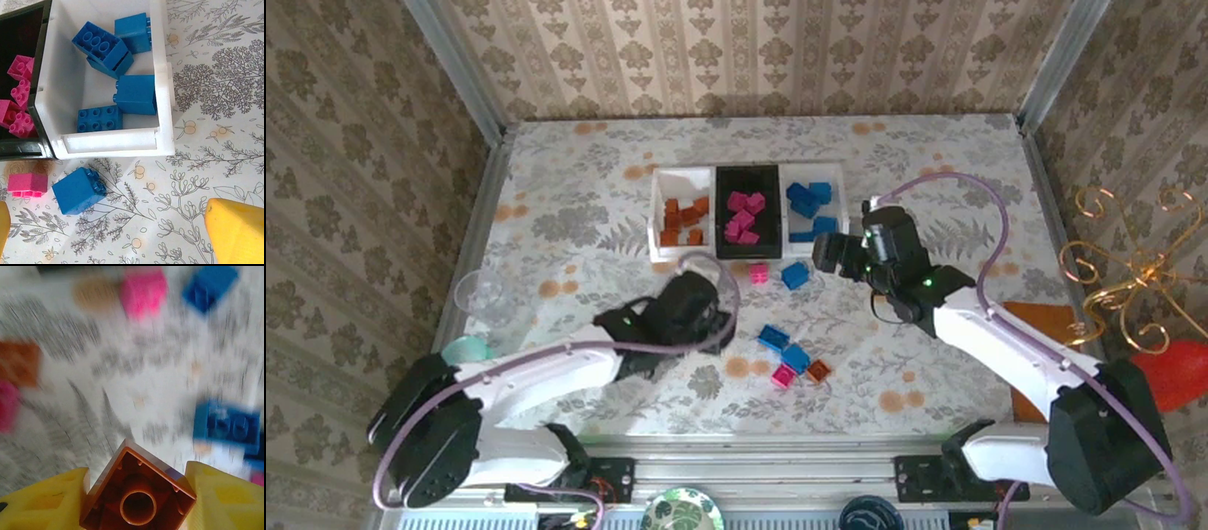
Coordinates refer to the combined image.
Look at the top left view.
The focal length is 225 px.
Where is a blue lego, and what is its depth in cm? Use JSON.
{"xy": [79, 189], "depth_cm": 21.6}
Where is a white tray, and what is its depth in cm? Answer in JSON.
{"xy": [108, 143], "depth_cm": 21.3}
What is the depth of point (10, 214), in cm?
27.0
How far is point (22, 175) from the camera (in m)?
0.24
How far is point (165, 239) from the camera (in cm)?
20.4
